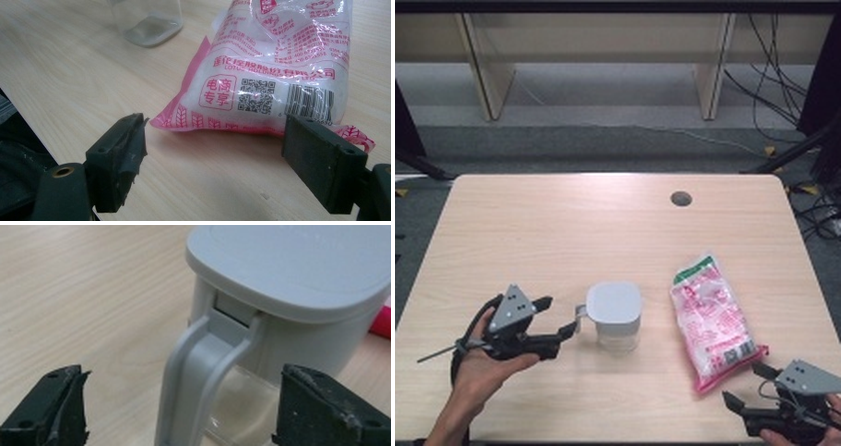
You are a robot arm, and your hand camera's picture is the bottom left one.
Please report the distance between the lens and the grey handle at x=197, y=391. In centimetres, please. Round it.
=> 13 centimetres
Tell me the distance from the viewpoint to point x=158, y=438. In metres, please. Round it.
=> 0.16 metres
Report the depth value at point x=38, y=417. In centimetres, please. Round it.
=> 7 centimetres
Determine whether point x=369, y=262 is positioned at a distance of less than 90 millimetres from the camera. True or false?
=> false
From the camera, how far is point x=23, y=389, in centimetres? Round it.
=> 21 centimetres
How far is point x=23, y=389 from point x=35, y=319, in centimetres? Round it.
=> 7 centimetres
